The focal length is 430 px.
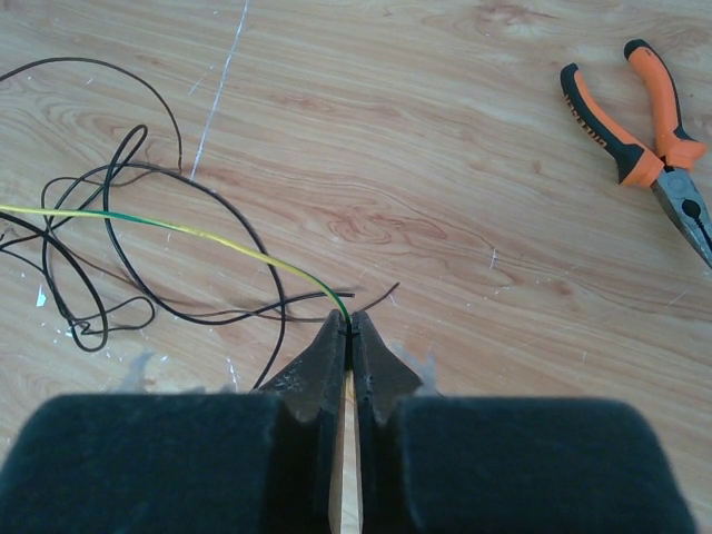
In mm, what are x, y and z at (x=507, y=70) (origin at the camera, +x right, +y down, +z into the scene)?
(112, -139, 309)

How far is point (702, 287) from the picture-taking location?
259mm

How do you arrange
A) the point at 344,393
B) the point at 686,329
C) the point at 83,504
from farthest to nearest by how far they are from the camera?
the point at 686,329, the point at 344,393, the point at 83,504

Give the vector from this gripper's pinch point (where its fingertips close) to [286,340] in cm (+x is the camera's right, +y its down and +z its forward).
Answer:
(-3.9, 3.3, 14.7)

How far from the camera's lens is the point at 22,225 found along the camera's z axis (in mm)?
355

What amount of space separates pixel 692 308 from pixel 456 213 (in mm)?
152

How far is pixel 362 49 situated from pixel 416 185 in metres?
0.121

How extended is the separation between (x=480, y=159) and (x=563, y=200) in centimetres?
6.1

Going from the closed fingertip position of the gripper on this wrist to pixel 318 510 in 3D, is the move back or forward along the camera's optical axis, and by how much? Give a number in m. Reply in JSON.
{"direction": "back", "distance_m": 0.088}

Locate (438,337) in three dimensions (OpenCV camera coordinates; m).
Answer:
(0.056, 0.047, 0.280)

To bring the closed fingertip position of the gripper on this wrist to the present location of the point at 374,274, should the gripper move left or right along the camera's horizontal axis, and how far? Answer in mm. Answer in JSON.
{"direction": "right", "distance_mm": 21}

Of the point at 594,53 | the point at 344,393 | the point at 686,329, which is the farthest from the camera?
the point at 594,53

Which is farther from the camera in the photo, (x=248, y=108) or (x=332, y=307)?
(x=248, y=108)

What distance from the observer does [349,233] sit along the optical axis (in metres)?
0.305

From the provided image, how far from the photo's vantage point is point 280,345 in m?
0.297

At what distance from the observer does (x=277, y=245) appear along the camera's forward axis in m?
0.312

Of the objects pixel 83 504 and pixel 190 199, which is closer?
pixel 83 504

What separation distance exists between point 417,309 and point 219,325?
0.140 m

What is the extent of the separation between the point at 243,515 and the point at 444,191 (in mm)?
287

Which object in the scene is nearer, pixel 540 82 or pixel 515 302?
pixel 515 302

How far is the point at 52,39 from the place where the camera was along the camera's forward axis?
0.393 metres

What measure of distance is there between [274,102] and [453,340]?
22.4 cm

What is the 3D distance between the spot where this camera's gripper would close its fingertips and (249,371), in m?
0.170

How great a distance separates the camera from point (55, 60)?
0.387 meters

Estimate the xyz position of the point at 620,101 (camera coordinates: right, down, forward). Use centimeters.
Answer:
(18.1, -11.0, 29.0)

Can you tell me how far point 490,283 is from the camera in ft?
0.922

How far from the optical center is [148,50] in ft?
1.215
